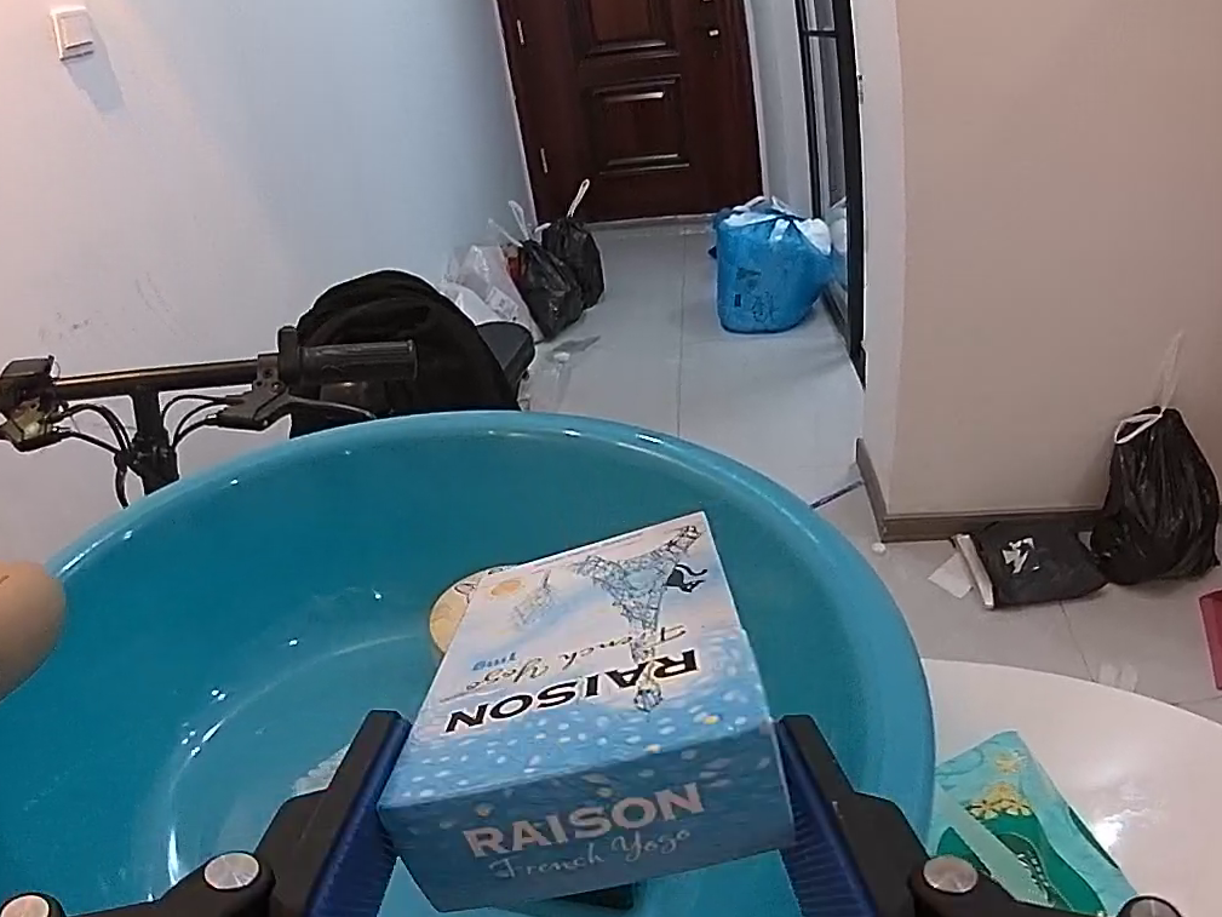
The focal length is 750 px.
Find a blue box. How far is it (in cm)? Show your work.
Pixel: (597, 708)
Opposite edges: (394, 766), (760, 675)
Size in pixels = √((760 − 394)² + (766 − 675)²) = 377 px
Physical size ≈ 5.3 cm
Depth = focal length × physical size ÷ size in pixels = 750 × 5.3 ÷ 377 = 10.5 cm
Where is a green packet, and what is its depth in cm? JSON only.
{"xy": [1021, 829], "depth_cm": 19.0}
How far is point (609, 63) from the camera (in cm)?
315.3
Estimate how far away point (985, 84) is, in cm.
89.0
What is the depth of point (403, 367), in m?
0.615
